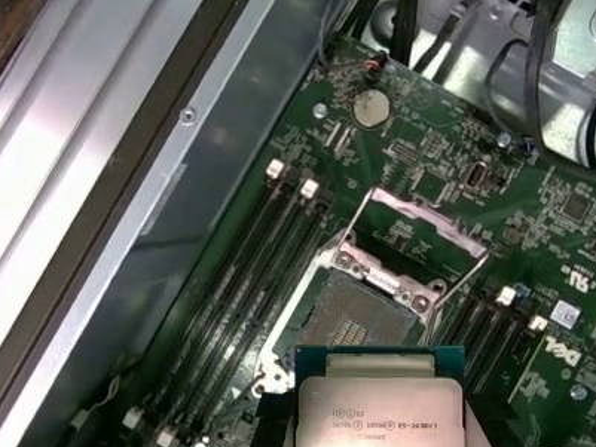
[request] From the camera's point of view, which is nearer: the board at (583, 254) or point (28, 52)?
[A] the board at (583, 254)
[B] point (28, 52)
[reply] A
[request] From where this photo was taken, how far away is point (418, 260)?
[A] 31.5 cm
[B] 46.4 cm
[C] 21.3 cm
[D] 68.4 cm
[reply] A
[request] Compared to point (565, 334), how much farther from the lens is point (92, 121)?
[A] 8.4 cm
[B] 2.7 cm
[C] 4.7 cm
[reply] C
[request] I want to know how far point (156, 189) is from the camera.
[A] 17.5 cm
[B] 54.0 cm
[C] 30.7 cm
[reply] A
